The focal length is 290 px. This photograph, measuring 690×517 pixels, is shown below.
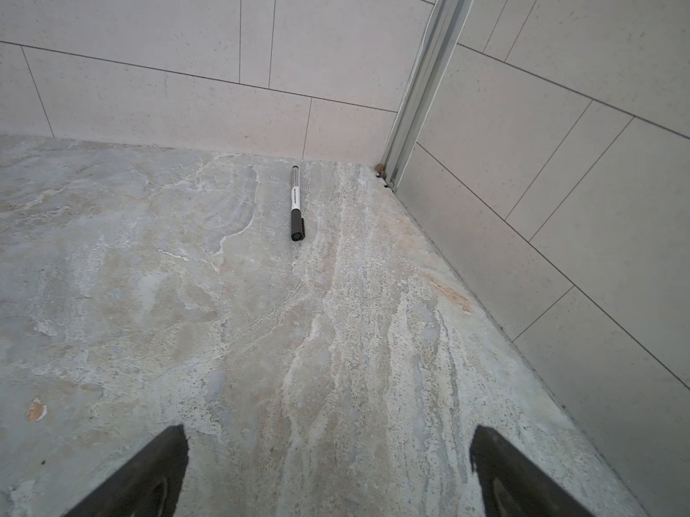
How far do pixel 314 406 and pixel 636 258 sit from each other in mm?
268

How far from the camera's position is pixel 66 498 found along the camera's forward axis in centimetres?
12.1

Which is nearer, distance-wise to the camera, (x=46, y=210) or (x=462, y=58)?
(x=46, y=210)

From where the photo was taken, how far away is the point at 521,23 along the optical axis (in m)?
0.318

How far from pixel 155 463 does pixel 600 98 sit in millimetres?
367

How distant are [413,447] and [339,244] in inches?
7.29

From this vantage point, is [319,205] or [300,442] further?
[319,205]

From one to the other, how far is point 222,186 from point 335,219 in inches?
5.37

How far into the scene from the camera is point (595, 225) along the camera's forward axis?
26.2 cm

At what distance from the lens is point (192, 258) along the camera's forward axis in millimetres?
243

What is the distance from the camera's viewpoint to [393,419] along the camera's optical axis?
188 mm

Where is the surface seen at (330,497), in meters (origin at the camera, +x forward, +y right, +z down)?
(0.148, -0.008, 0.119)

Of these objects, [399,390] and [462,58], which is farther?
[462,58]

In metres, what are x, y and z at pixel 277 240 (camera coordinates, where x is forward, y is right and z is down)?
(0.289, -0.068, -0.016)

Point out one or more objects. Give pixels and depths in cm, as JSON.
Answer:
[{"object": "black marker pen", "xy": [295, 203], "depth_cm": 32.5}]

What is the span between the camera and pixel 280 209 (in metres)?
0.329

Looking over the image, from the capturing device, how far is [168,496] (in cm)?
7.7

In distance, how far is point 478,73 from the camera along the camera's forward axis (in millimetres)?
362
